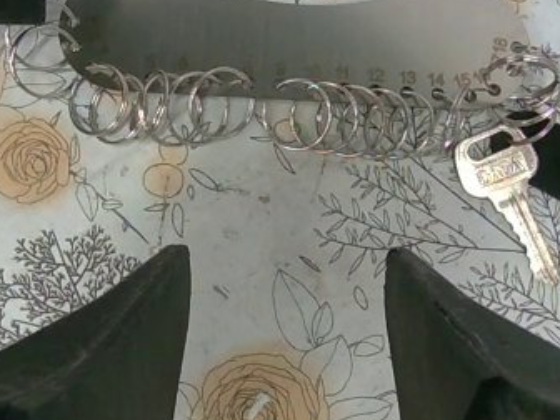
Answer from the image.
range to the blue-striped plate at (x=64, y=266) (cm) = Can't see any blue-striped plate
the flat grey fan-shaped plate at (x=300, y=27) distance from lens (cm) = 21.1
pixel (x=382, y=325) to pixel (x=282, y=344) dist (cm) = 3.1
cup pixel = No cup in this image
